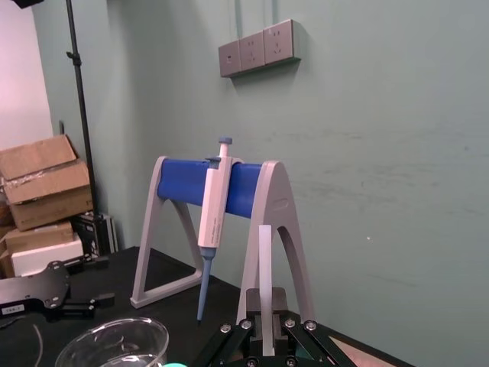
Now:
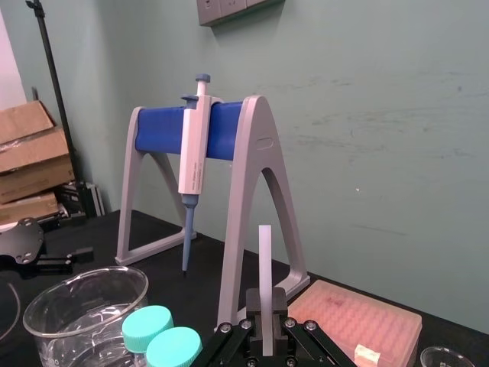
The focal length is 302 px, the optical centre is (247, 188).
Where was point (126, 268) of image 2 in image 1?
[149, 320]
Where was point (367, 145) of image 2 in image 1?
[377, 196]
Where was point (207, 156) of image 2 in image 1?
[226, 211]
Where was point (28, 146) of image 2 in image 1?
[51, 177]
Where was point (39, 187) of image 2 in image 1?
[57, 216]
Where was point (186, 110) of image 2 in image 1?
[208, 169]
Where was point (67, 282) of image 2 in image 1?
[92, 331]
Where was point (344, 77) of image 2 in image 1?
[355, 131]
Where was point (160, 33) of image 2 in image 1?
[183, 80]
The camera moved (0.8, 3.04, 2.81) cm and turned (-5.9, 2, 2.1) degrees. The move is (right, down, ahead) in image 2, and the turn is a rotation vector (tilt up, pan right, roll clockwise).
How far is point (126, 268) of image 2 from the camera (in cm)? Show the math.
Same point in image 1: (149, 320)
Lens distortion: small
Corrected for the turn = (149, 320) rotated by (5.9, -2, -2.1) degrees = (146, 289)
Disparity in y = 289 - 268 = 21 px
Pixels from centre = 289 - 188 = 101 px
Depth = (focal length · move down - pixels from centre · move ahead) / disparity = (302 · 3.04 - 101 · 2.81) / 21 = (918.08 - 283.81) / 21 = 634.27 / 21 = 30.2 cm
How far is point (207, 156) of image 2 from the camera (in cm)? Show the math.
Same point in image 1: (226, 211)
Lens distortion: small
Corrected for the turn = (226, 211) rotated by (5.9, -2, -2.1) degrees = (216, 181)
Disparity in y = 181 - 156 = 25 px
Pixels from centre = 181 - 188 = -7 px
Depth = (focal length · move down - pixels from centre · move ahead) / disparity = (302 · 3.04 - (-7) · 2.81) / 25 = (918.08 - (-19.67)) / 25 = 937.75 / 25 = 37.5 cm
